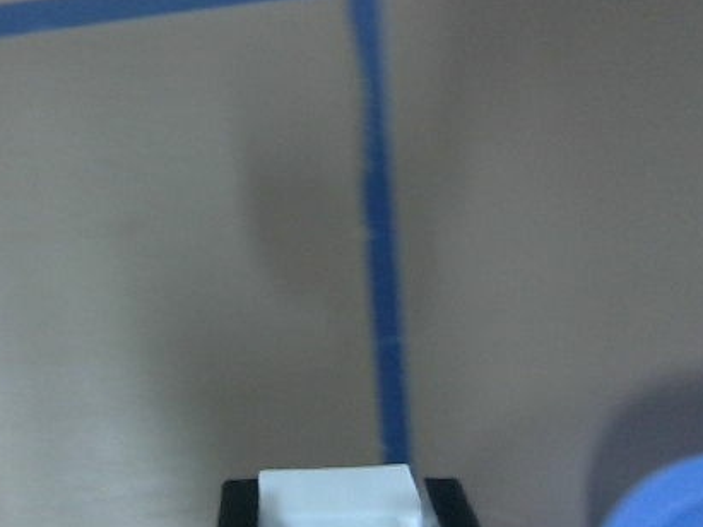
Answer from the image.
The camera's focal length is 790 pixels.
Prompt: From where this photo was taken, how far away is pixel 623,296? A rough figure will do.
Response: Looks like 0.27 m.

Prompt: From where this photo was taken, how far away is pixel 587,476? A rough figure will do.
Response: Looks like 0.28 m.

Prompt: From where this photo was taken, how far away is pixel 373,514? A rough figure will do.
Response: Looks like 0.15 m.

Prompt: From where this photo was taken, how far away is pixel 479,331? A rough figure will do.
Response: Looks like 0.26 m.

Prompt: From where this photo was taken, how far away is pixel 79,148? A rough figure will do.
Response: Looks like 0.24 m.

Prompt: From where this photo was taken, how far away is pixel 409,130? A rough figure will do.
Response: Looks like 0.25 m.

